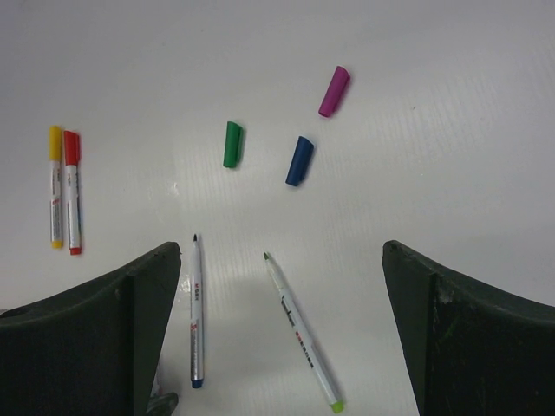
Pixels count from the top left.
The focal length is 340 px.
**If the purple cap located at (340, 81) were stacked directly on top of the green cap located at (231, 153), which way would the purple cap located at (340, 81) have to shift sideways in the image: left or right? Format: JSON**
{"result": "left"}

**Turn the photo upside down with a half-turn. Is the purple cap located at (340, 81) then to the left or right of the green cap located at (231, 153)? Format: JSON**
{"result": "left"}

